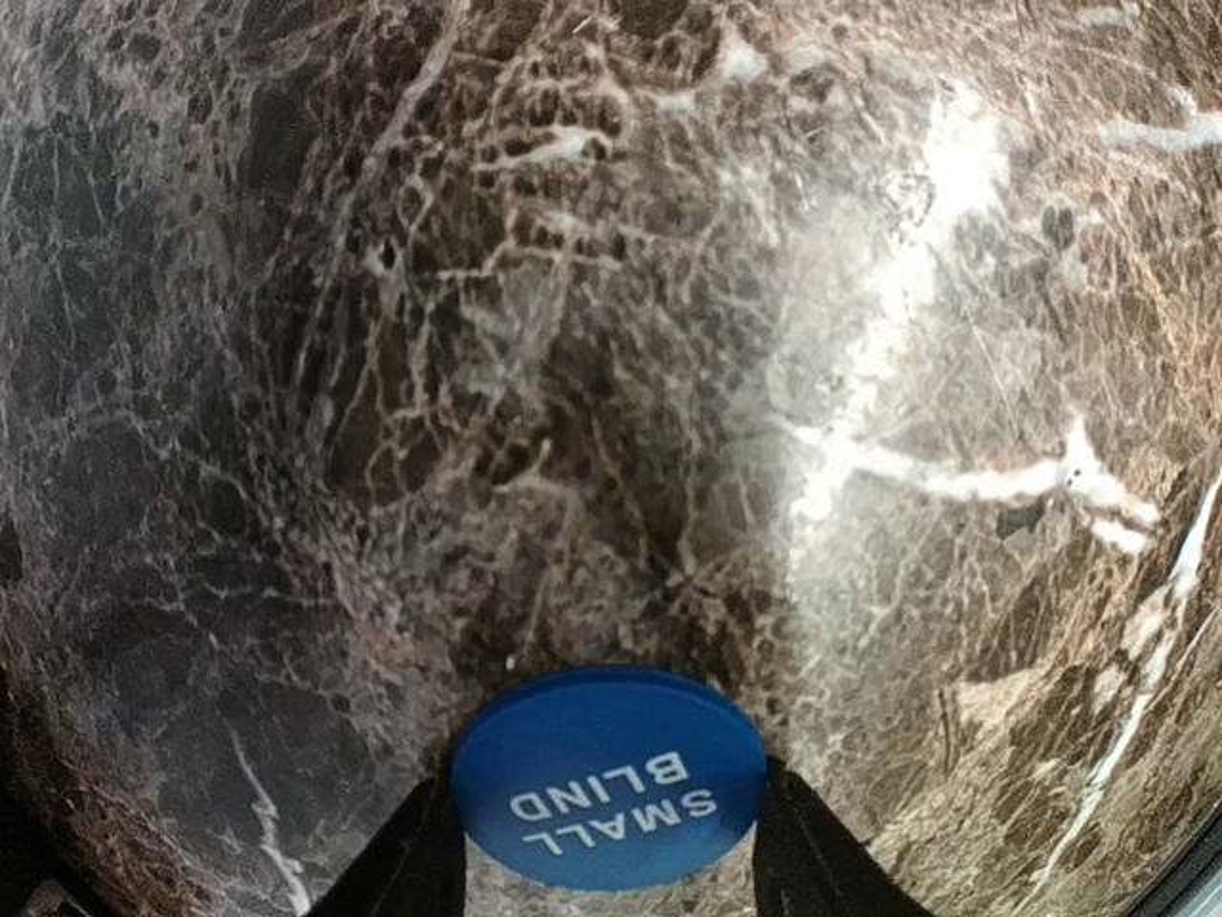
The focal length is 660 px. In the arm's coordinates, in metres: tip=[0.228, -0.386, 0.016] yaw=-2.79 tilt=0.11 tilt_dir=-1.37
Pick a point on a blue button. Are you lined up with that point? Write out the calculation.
Blue button: at (604, 778)
Where the gripper would land: (610, 808)
Error right in the image: about -0.001 m
Error up in the image: about 0.009 m
Image right, in the arm's axes = (cos(yaw), sin(yaw)) = (cos(-2.79), sin(-2.79)) = (-0.939, -0.344)
Image up, in the arm's axes = (-sin(yaw), cos(yaw)) = (0.344, -0.939)
Move = error right * image right + error up * image up = -0.001 * (-0.939, -0.344) + 0.009 * (0.344, -0.939) = (0.004, -0.008) m
New position = tip + move = (0.228, -0.386) + (0.004, -0.008) = (0.232, -0.394) m
Distance to move = sqrt(0.004^2 + (-0.008)^2) = 0.009 m
Lined up (within 0.02 m)? 0.009 < 0.02, so yes
